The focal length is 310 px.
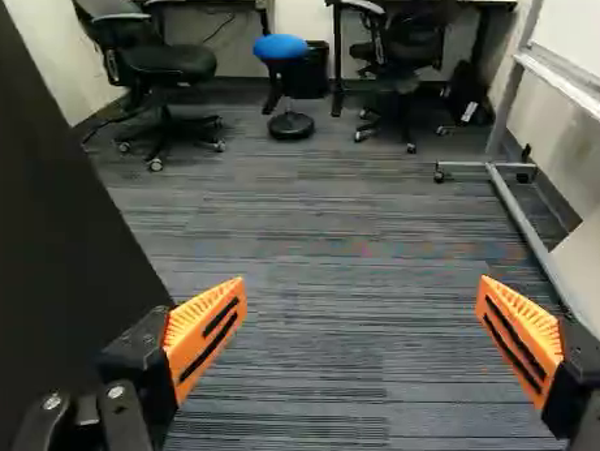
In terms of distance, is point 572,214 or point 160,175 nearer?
point 572,214

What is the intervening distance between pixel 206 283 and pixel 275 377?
484mm

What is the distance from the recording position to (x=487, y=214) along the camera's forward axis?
141.4 centimetres

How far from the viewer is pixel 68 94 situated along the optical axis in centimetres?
235.3

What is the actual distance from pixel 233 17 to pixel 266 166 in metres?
1.560

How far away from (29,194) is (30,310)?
0.174m

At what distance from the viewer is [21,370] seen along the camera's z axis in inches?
20.23

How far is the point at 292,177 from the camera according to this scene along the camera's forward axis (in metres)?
1.802

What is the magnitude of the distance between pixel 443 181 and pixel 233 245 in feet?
3.814

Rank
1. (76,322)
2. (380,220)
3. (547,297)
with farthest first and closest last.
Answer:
(380,220)
(547,297)
(76,322)

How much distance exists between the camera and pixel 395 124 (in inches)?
87.23

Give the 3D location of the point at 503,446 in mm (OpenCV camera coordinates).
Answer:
(541, 595, 764)

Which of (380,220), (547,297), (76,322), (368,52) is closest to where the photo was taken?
(76,322)

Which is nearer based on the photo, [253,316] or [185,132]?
[253,316]

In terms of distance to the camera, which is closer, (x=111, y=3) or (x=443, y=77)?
(x=111, y=3)

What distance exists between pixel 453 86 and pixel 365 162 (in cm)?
120.7

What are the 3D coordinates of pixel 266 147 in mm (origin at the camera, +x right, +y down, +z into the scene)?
(-216, -515, 2092)

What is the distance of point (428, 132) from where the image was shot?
2.110m

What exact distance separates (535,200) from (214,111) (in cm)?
235.0

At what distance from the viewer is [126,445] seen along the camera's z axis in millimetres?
99

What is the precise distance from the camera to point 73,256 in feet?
2.032

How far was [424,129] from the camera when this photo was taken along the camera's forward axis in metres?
2.144

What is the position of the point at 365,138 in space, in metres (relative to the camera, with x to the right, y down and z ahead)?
(0.452, -0.607, 2.098)
